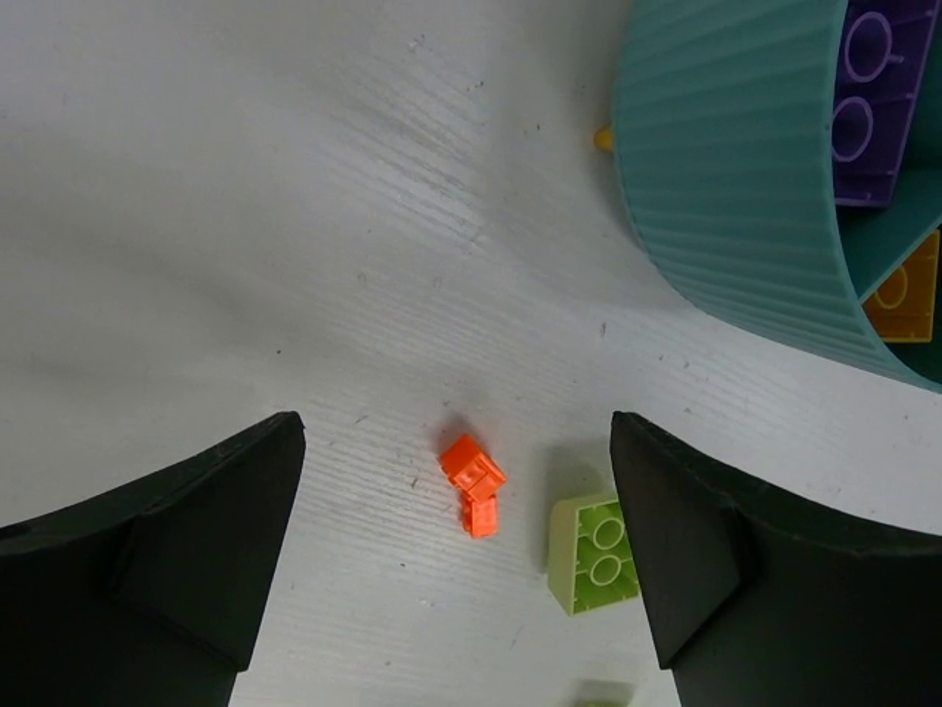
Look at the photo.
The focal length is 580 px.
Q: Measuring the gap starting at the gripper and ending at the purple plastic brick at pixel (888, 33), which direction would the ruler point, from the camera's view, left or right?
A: right
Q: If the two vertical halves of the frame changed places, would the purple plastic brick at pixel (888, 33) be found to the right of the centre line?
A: no
